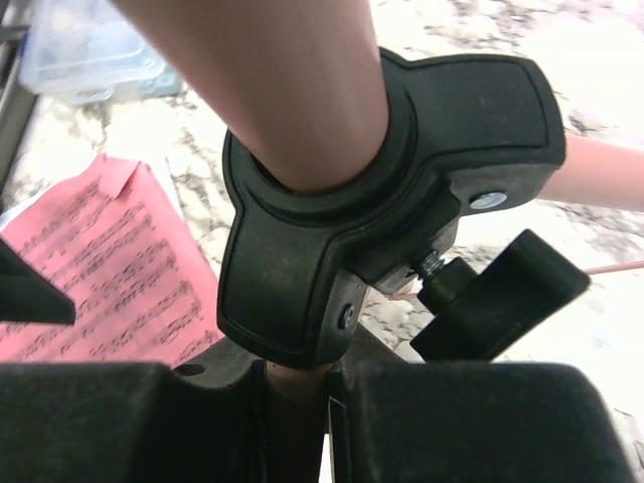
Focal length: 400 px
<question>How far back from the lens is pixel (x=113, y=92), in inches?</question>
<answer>~13.8 inches</answer>
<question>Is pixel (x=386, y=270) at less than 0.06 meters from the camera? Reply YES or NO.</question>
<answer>NO</answer>
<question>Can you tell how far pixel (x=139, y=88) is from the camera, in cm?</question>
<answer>~34.7 centimeters</answer>
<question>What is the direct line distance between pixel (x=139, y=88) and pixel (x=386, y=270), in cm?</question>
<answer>~35.4 centimeters</answer>
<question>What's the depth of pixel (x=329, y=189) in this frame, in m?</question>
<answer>~0.069 meters</answer>
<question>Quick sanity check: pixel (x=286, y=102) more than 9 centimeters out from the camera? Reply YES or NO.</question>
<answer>NO</answer>
